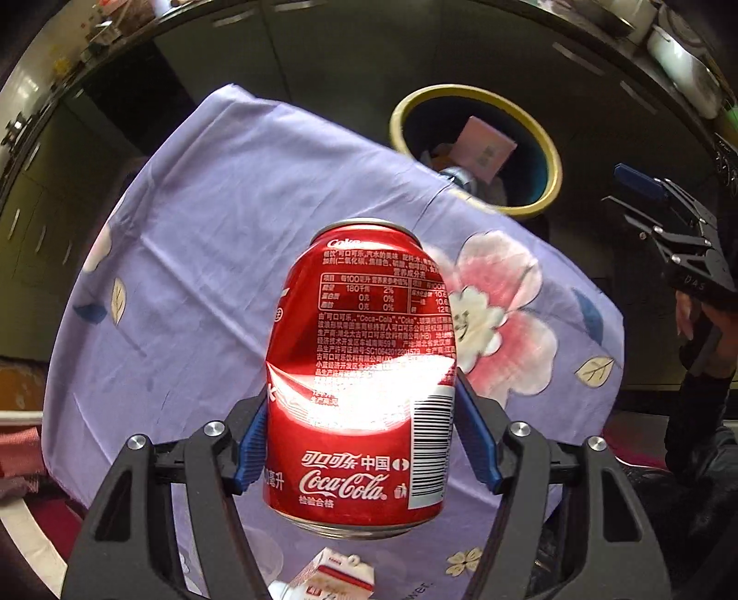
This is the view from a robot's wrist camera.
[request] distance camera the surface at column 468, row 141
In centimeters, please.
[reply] Approximately 34.7 cm.
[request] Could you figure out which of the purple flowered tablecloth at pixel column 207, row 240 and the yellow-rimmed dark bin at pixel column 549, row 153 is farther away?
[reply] The yellow-rimmed dark bin.
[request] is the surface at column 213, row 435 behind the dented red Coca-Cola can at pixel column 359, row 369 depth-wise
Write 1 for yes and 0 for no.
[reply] 0
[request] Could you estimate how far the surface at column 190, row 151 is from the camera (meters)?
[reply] Approximately 0.238 m.
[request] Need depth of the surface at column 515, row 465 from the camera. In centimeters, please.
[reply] Approximately 6.1 cm.
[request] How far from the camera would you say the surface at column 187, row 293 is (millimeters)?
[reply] Approximately 220 mm.
